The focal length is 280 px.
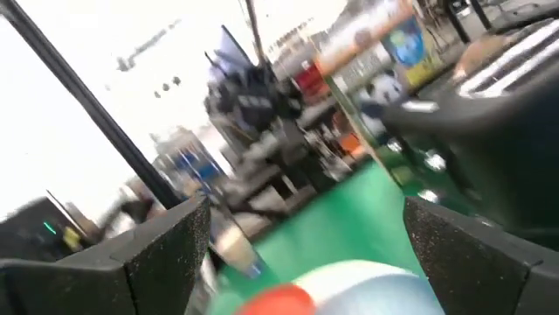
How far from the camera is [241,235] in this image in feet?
2.046

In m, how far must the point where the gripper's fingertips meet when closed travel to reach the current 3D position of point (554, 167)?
0.208

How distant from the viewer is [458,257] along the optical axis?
0.264ft

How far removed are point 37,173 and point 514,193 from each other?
2.811 metres

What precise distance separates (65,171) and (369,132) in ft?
8.264

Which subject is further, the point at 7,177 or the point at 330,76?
the point at 7,177

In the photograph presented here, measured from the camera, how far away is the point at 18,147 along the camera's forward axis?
2120 millimetres

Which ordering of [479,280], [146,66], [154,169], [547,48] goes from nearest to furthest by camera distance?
[479,280] → [547,48] → [154,169] → [146,66]

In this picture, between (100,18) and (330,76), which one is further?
(100,18)

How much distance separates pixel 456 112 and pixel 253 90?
0.398 meters

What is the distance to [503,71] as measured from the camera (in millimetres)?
286

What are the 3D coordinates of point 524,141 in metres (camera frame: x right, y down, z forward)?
(0.176, -0.013, 0.199)

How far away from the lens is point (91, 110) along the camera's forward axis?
0.804m

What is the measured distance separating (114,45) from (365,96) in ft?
9.076

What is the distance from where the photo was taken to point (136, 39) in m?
2.518

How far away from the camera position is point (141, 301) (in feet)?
0.221

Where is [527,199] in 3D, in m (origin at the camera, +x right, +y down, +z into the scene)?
(0.192, 0.031, 0.215)

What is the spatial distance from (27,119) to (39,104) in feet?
0.469

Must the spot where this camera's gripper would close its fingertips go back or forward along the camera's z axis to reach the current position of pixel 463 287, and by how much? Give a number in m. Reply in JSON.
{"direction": "back", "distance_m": 0.031}

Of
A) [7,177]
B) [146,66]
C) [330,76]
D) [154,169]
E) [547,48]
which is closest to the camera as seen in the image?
[547,48]

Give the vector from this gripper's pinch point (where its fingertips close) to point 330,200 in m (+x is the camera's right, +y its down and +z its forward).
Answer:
(0.119, 0.086, 0.598)

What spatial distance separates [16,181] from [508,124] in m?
2.881

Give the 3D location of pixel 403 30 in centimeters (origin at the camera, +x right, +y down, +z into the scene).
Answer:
(18.4, -19.0, 41.3)

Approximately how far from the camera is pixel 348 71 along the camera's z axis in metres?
0.442

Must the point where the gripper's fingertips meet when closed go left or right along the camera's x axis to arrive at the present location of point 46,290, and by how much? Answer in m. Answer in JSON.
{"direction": "left", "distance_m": 0.046}

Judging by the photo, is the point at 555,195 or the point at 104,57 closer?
the point at 555,195

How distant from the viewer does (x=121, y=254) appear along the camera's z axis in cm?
6.2
